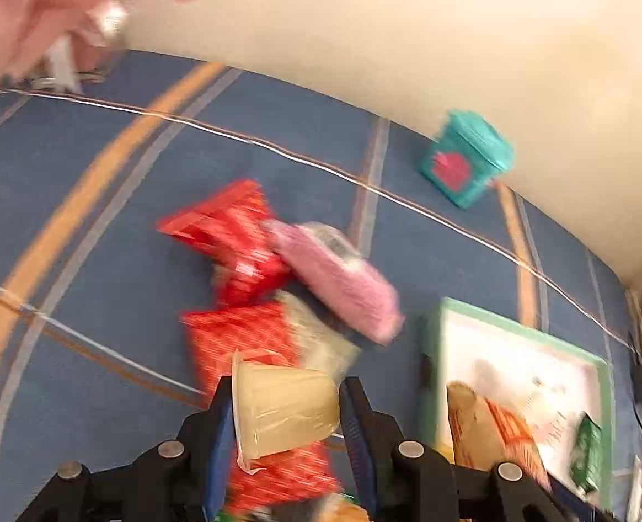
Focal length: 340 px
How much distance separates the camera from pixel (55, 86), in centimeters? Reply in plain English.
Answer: Pixel (55, 86) sits 25 cm from the camera.
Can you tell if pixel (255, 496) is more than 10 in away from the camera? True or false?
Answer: false
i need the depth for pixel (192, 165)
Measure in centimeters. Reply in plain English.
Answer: Pixel (192, 165) is at a depth of 26 cm.
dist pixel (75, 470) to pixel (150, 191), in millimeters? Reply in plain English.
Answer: The real-world distance between pixel (75, 470) and pixel (150, 191) is approximately 228 mm.
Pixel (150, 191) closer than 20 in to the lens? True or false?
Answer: true
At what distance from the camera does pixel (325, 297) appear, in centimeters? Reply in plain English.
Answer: The camera is separated from pixel (325, 297) by 20 cm.
